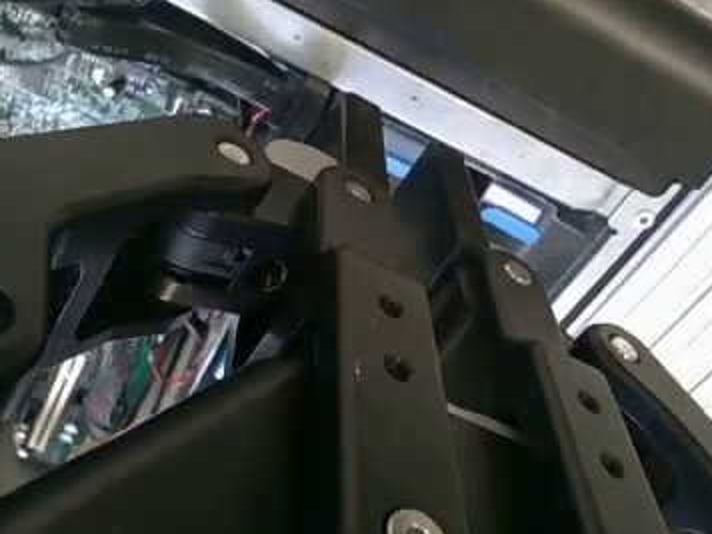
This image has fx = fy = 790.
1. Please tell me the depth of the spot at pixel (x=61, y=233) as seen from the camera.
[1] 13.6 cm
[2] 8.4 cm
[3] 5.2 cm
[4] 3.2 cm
[2]
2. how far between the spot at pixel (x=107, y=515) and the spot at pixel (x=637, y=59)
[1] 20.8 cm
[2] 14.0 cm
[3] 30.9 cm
[2]
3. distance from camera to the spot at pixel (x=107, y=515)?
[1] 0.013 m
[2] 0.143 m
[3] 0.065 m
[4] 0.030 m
[3]
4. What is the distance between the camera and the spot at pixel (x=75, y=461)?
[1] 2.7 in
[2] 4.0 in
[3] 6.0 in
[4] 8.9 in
[1]
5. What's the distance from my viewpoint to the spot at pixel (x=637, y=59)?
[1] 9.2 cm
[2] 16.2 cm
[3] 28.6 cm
[2]
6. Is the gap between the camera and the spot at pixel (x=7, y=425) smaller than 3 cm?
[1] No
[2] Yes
[1]
